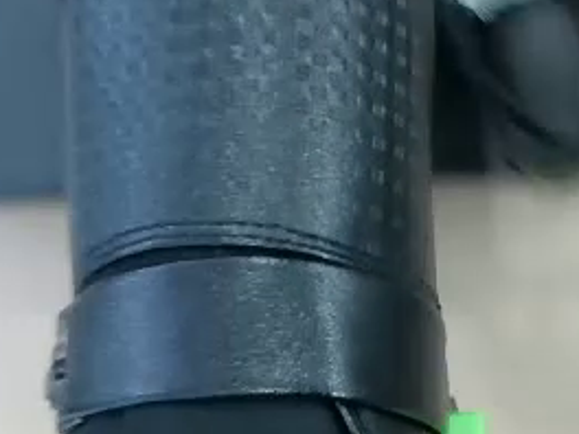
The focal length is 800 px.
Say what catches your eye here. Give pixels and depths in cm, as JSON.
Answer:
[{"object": "held shoe", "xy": [251, 145], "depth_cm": 11.2}]

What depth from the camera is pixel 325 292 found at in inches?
4.24

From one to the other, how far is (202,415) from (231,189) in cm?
3.1

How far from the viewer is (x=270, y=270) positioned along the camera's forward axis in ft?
0.350

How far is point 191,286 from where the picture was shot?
0.346 ft

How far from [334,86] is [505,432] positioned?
0.353m

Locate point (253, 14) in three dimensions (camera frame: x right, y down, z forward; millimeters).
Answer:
(-6, -30, 116)

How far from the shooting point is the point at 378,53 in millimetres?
122

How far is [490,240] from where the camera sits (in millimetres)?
440

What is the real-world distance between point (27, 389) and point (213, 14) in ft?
1.492

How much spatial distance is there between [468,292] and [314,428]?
0.352 m

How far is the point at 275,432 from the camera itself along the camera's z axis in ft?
0.328

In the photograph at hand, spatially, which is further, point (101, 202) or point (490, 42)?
point (490, 42)

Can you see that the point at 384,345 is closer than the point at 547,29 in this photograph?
Yes

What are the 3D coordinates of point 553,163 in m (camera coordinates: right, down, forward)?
(0.108, -0.023, 0.313)

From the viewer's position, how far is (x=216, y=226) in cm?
10.8

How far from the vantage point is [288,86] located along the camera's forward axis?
4.52 inches
